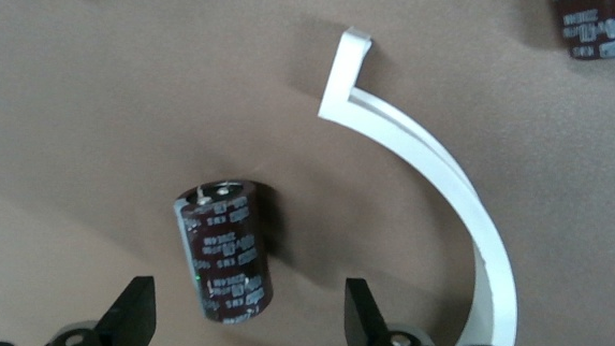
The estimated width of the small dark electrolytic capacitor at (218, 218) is 28 mm.
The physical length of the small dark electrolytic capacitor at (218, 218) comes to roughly 53 mm.
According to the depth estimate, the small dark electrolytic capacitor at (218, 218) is 143 mm from the camera.
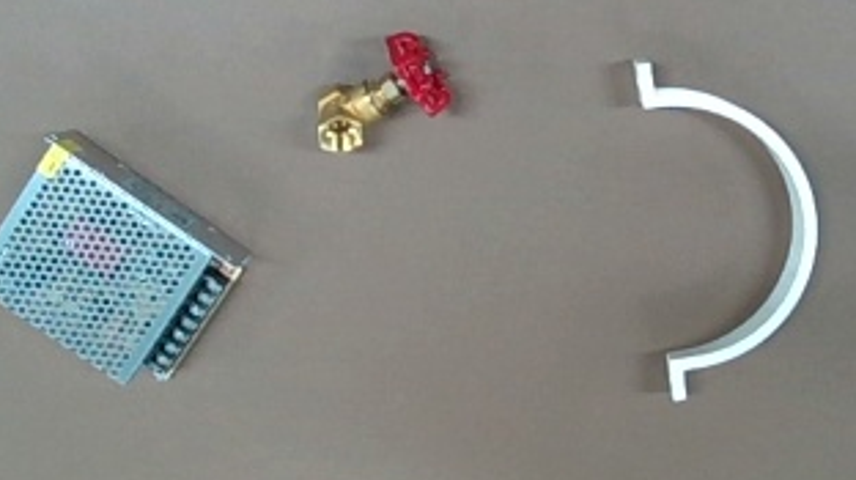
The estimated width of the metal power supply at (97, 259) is 125 mm.
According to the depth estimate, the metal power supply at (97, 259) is 609 mm from the camera.
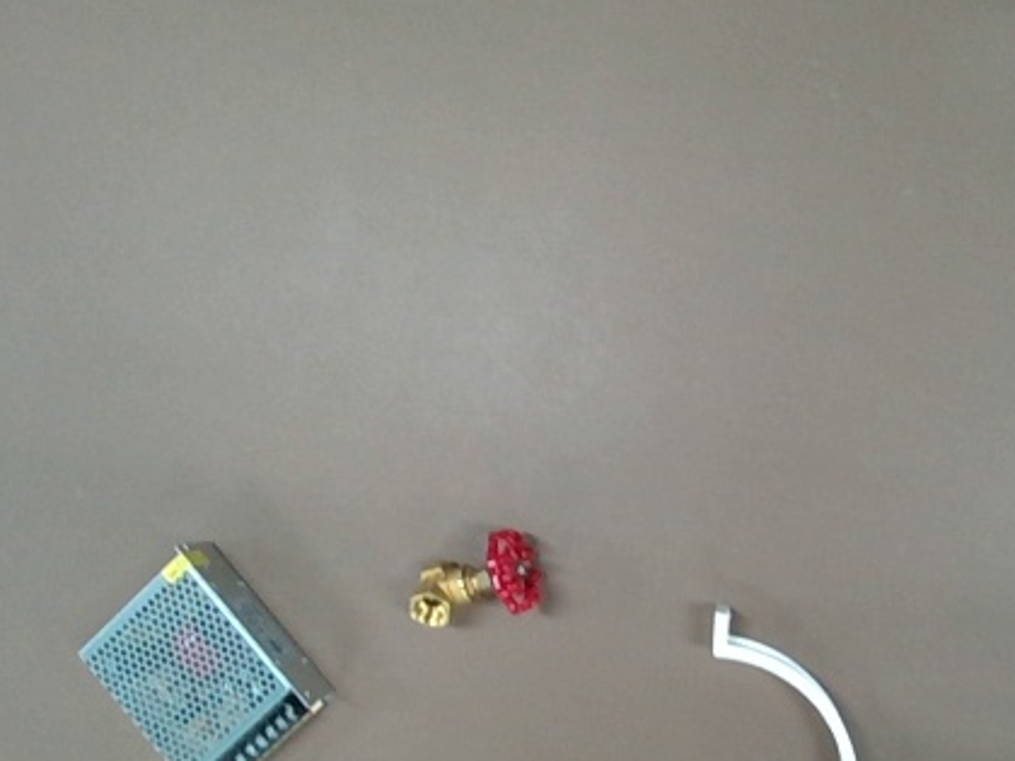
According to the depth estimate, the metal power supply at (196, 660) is 580 mm from the camera.
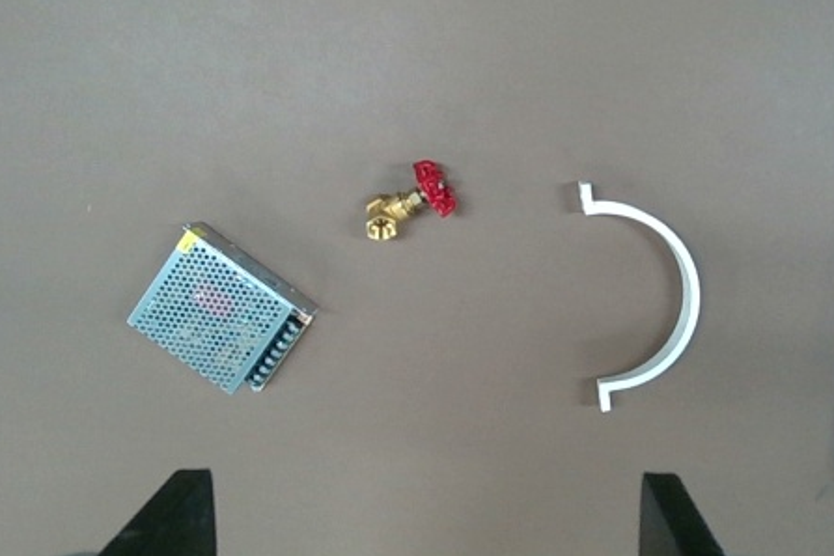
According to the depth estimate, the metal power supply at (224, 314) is 615 mm from the camera.
